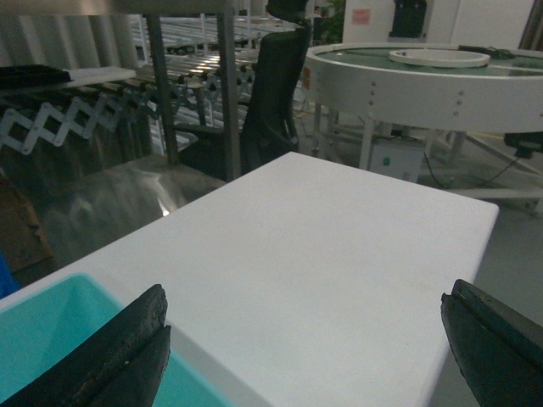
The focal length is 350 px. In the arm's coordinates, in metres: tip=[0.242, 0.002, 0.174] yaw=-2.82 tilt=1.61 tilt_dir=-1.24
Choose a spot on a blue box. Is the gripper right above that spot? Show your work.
Blue box: pixel (50, 338)
Where the gripper would land: below the picture
Offset right in the picture ≈ -0.229 m
Offset up in the picture ≈ 0.153 m
Picture right, in the arm's axes = (cos(yaw), sin(yaw)) = (cos(-2.82), sin(-2.82)) = (-0.949, -0.316)
Picture up, in the arm's axes = (-sin(yaw), cos(yaw)) = (0.316, -0.949)
Move = offset right × picture right + offset up × picture up = -0.229 × (-0.949, -0.316) + 0.153 × (0.316, -0.949) = (0.266, -0.073) m
Goal = tip + move = (0.242, 0.002) + (0.266, -0.073) = (0.508, -0.071) m
Distance to move = √(0.266² + (-0.073)²) = 0.276 m
Lined up (within 0.02 m)? 0.276 ≥ 0.02, so no
